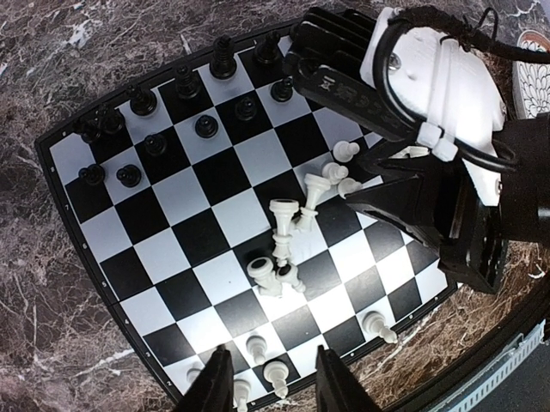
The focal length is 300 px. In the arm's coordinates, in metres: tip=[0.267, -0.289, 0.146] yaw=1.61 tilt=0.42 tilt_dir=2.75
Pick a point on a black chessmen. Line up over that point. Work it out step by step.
Black chessmen: at (222, 63)
Going straight down, the gripper lands at: (243, 277)
Offset right in the picture ≈ -0.013 m
Offset up in the picture ≈ 0.147 m
Picture right, in the arm's axes = (cos(yaw), sin(yaw)) = (cos(1.61), sin(1.61)) = (-0.039, 0.999)
Picture up, in the arm's axes = (-sin(yaw), cos(yaw)) = (-0.999, -0.039)
Move = offset right · picture right + offset up · picture up = -0.013 · (-0.039, 0.999) + 0.147 · (-0.999, -0.039) = (-0.146, -0.019) m
New position = tip + move = (0.267, -0.289) + (-0.146, -0.019) = (0.121, -0.308) m
Distance to move = √((-0.146)² + (-0.019)²) = 0.147 m
Already lined up (within 0.02 m)? 0.147 ≥ 0.02, so no
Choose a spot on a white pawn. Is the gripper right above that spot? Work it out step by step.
White pawn: at (276, 371)
Going straight down, the gripper lands at: (243, 277)
Offset right in the picture ≈ 0.021 m
Offset up in the picture ≈ -0.078 m
Picture right, in the arm's axes = (cos(yaw), sin(yaw)) = (cos(1.61), sin(1.61)) = (-0.039, 0.999)
Picture up, in the arm's axes = (-sin(yaw), cos(yaw)) = (-0.999, -0.039)
Move = offset right · picture right + offset up · picture up = 0.021 · (-0.039, 0.999) + (-0.078) · (-0.999, -0.039) = (0.077, 0.024) m
New position = tip + move = (0.267, -0.289) + (0.077, 0.024) = (0.344, -0.265) m
Distance to move = √(0.077² + 0.024²) = 0.081 m
Lined up (within 0.02 m)? 0.081 ≥ 0.02, so no
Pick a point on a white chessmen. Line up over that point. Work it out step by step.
White chessmen: at (345, 152)
Going straight down, the gripper lands at: (243, 277)
Offset right in the picture ≈ 0.075 m
Offset up in the picture ≈ 0.088 m
Picture right, in the arm's axes = (cos(yaw), sin(yaw)) = (cos(1.61), sin(1.61)) = (-0.039, 0.999)
Picture up, in the arm's axes = (-sin(yaw), cos(yaw)) = (-0.999, -0.039)
Move = offset right · picture right + offset up · picture up = 0.075 · (-0.039, 0.999) + 0.088 · (-0.999, -0.039) = (-0.091, 0.071) m
New position = tip + move = (0.267, -0.289) + (-0.091, 0.071) = (0.176, -0.218) m
Distance to move = √((-0.091)² + 0.071²) = 0.115 m
Already lined up (within 0.02 m)? 0.115 ≥ 0.02, so no
